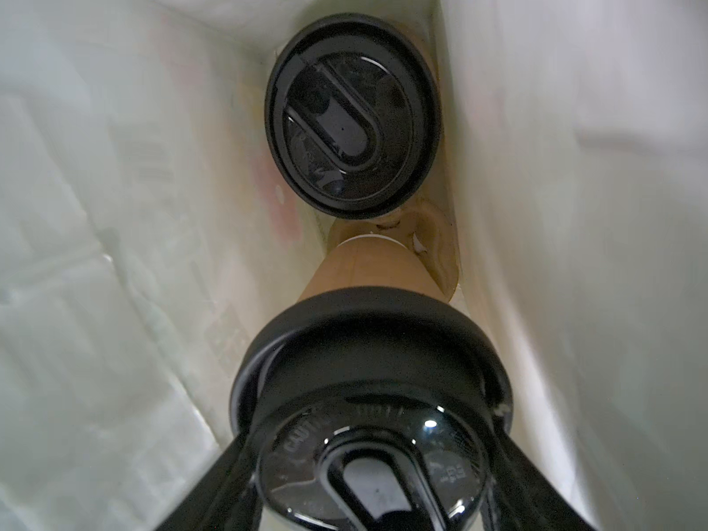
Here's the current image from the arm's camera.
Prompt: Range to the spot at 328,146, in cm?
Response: Approximately 13.9cm

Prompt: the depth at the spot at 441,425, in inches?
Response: Approximately 2.8in

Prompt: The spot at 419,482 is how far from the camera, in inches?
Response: Approximately 2.9in

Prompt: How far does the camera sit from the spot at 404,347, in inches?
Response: Approximately 2.9in

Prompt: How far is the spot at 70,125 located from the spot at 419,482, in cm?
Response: Approximately 12.8cm

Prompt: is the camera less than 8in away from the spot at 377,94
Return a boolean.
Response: True

